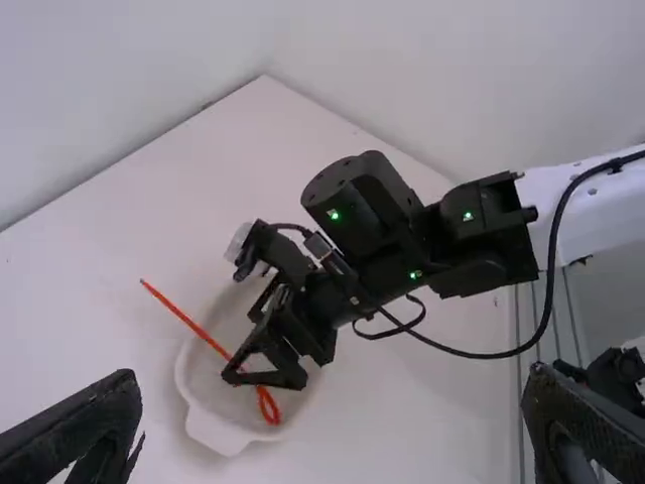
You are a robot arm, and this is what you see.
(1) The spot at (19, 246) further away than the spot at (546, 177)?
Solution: Yes
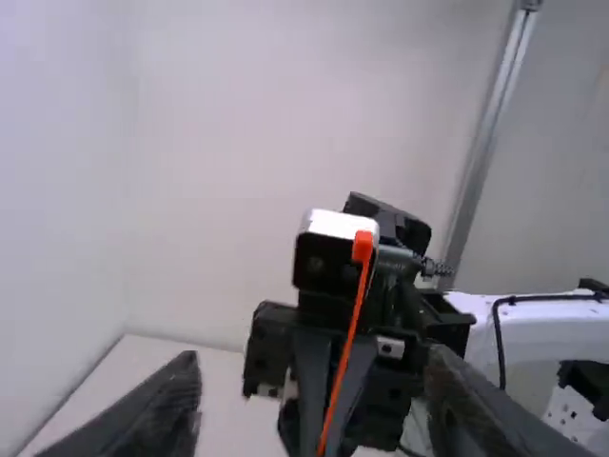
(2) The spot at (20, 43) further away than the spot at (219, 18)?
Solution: No
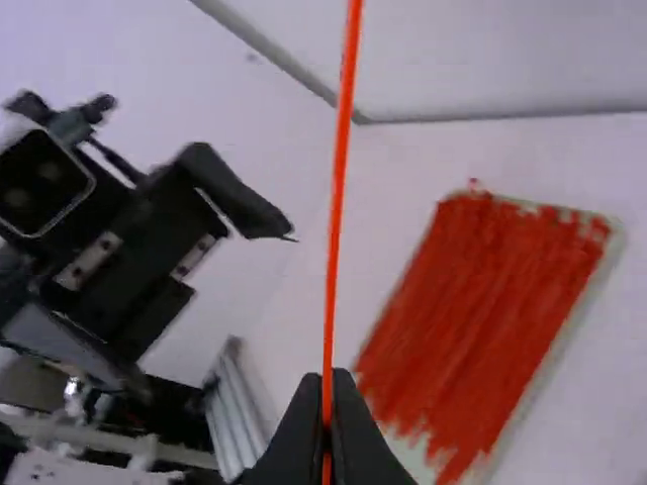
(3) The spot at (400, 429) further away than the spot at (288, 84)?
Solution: No
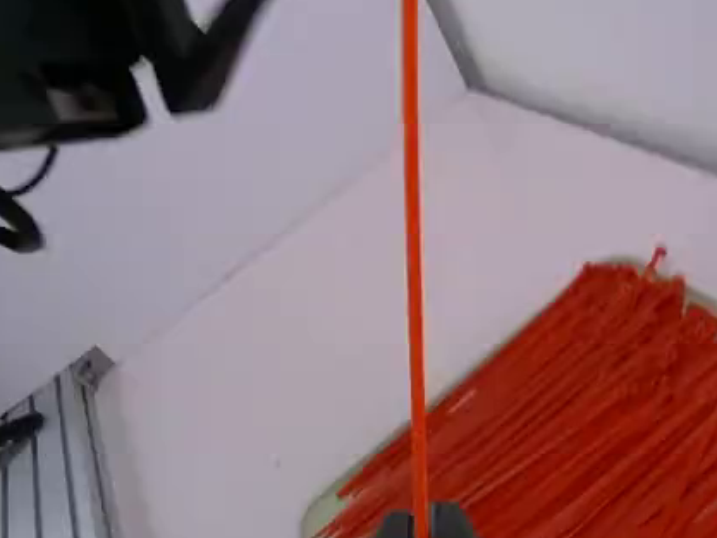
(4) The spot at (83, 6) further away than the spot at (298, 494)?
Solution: No
